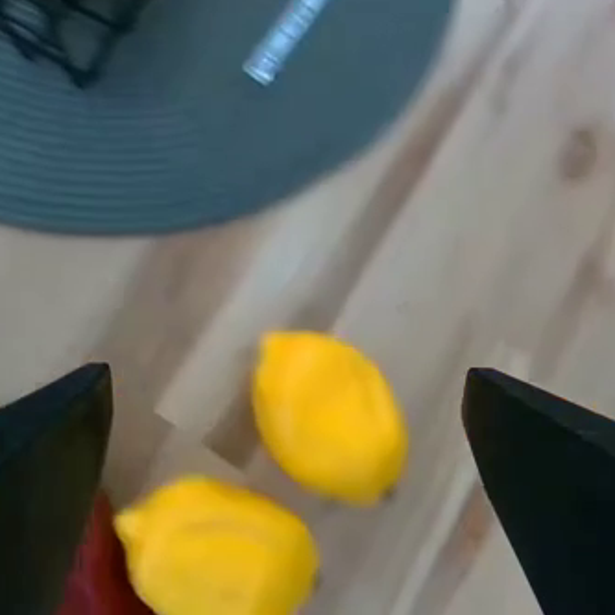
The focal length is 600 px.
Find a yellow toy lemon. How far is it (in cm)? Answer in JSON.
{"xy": [224, 560], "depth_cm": 19.2}
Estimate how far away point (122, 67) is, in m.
0.266
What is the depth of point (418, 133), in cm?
28.6
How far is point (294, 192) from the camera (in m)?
0.267
